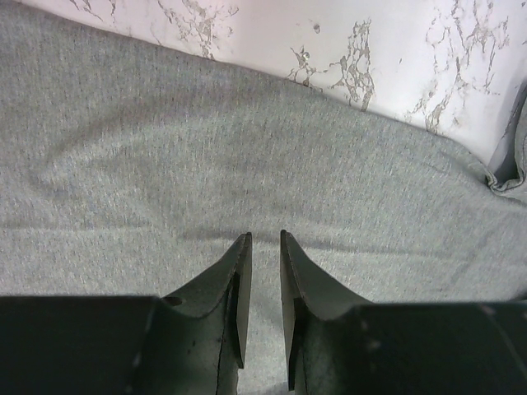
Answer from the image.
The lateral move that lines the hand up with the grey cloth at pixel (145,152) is 8.1 cm left.
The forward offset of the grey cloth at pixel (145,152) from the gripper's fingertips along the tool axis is 8.2 cm.
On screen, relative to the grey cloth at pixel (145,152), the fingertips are lower.
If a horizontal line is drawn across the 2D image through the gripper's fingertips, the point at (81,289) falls below it.
